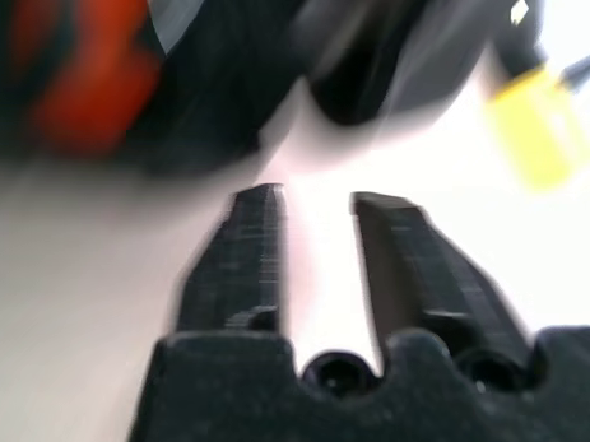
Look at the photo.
1. Does the spot at pixel (405, 263) appear deeper in the image than the spot at pixel (524, 122)? Answer yes or no.
no
2. Could you estimate how far the spot at pixel (278, 367) is from the camera (m)?
0.062 m
3. Measure the straight-line distance from the spot at pixel (492, 364) to the spot at pixel (472, 327). (in m)
0.006 m
4. Is the spot at pixel (359, 367) in excess of 0.13 m from the lens? Answer yes or no.
no
